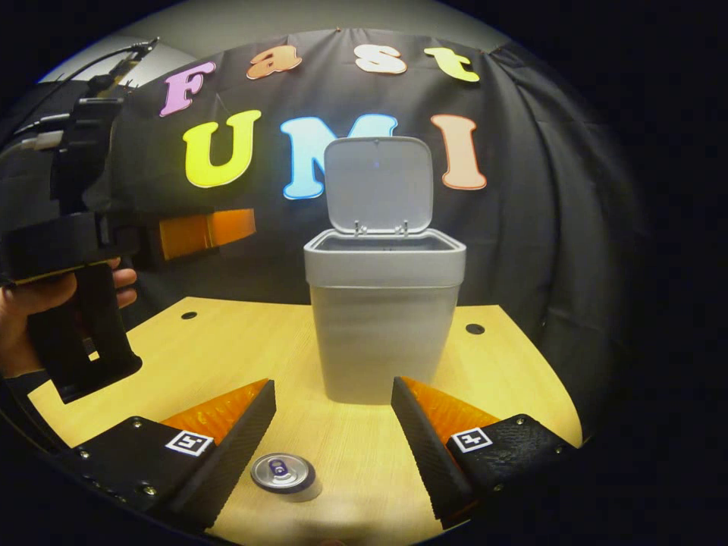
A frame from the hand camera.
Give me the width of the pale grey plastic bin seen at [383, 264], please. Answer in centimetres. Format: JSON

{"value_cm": 18.4}

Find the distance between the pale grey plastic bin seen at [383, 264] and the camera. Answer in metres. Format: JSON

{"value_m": 0.253}

